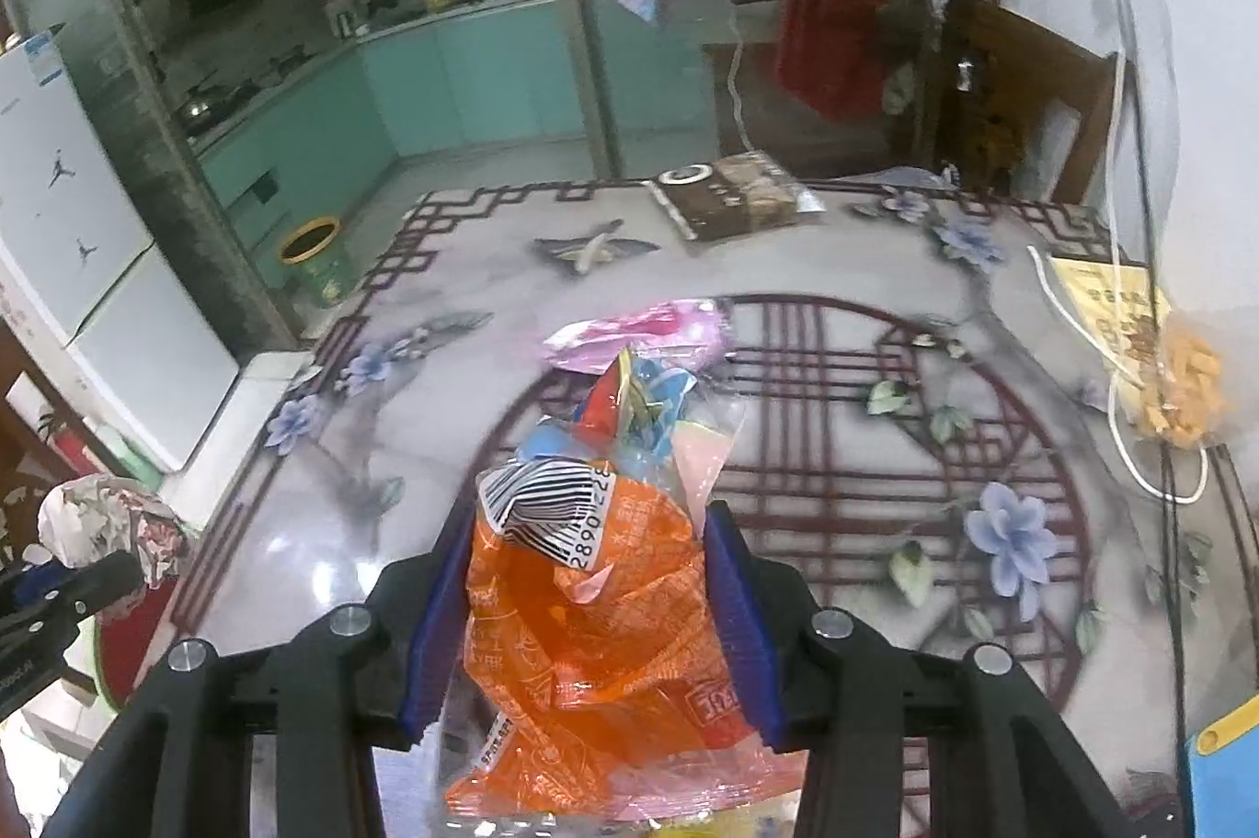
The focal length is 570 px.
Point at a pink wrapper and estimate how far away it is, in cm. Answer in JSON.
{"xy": [681, 332], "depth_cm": 41.4}
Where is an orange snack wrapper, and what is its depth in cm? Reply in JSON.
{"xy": [600, 663], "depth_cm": 10.5}
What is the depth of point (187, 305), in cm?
155.0
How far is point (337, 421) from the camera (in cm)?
45.4
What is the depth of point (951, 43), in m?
0.684
